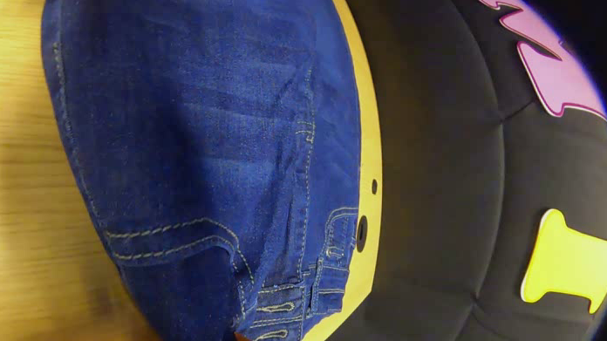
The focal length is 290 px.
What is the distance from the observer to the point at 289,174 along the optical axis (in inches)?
6.23

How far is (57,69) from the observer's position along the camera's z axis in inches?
2.33

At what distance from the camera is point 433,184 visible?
0.435 metres

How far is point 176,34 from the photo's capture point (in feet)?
0.306

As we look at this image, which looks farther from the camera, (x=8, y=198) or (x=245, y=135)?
(x=245, y=135)

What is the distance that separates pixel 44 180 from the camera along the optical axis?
0.060 m

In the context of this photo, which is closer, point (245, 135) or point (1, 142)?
point (1, 142)

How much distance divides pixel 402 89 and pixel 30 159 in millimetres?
535

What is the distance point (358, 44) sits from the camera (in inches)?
19.26

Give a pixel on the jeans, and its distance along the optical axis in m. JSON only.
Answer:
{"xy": [205, 119], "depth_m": 0.106}

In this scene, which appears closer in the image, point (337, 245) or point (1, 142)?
point (1, 142)

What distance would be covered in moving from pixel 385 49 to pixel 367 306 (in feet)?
1.791

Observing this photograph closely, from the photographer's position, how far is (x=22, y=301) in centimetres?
4.3

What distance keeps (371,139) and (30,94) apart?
42.9 centimetres

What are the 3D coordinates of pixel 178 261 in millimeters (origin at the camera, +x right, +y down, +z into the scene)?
(-44, 36, 87)

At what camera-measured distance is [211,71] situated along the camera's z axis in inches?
4.32

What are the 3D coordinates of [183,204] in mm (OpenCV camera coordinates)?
(-43, 13, 93)

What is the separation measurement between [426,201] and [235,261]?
0.400 m
